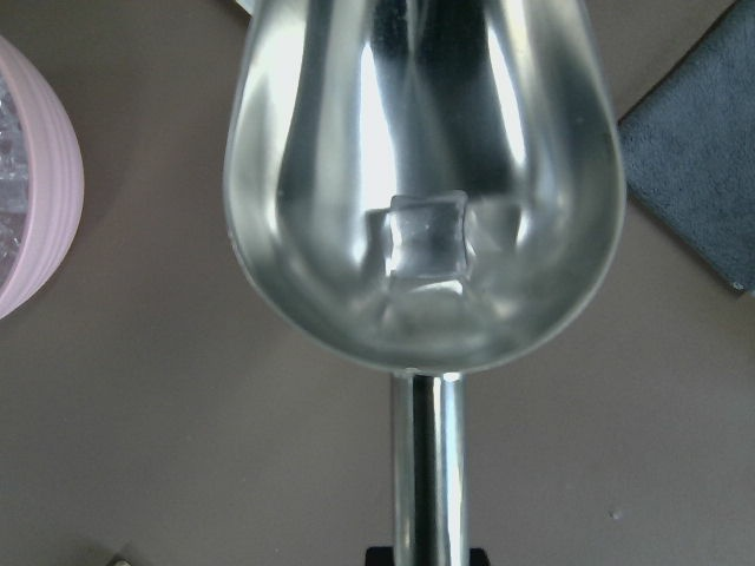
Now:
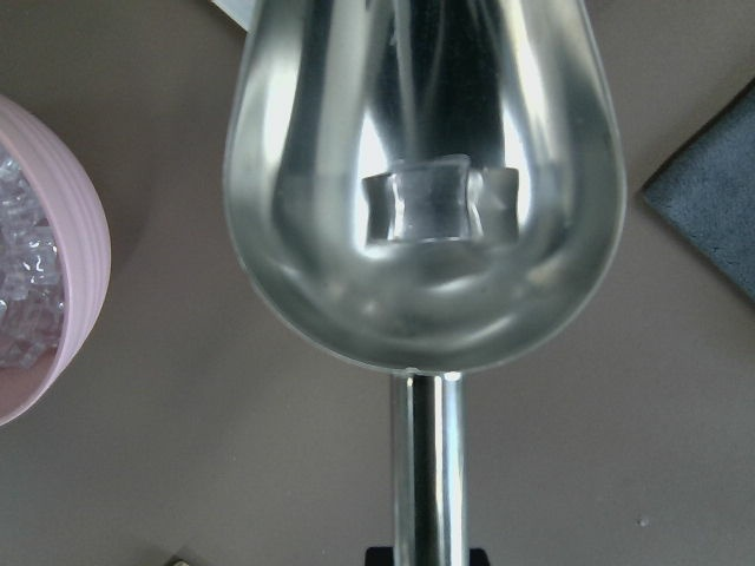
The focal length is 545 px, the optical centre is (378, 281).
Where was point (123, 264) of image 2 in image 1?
[94, 222]
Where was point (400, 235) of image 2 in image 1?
moved
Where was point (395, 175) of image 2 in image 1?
moved
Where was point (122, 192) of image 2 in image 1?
[101, 150]
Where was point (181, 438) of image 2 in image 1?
[133, 411]
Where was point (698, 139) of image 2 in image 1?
[643, 102]
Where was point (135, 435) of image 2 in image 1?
[86, 408]
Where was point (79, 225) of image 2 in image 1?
[52, 143]
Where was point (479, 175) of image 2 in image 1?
moved
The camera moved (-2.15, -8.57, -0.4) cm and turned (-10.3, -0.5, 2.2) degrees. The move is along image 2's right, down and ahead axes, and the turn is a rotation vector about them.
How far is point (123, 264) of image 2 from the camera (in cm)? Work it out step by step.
In image 1: (94, 222)
Lens distortion: small
Corrected for the turn = (94, 222) rotated by (10.3, 0.5, -2.2) degrees = (86, 132)
Disparity in y = 132 - 264 = -132 px
Pixels from centre = 132 - 281 = -149 px
Depth = (focal length * move down - pixels from centre * move ahead) / disparity = (545 * (-8.57) - (-149) * (-0.4)) / (-132) = (-4670.65 - 59.6) / (-132) = -4730.25 / (-132) = 35.8 cm
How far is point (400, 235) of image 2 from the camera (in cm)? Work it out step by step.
In image 1: it moved, so can't triangulate
Depth ~ 12.9 cm
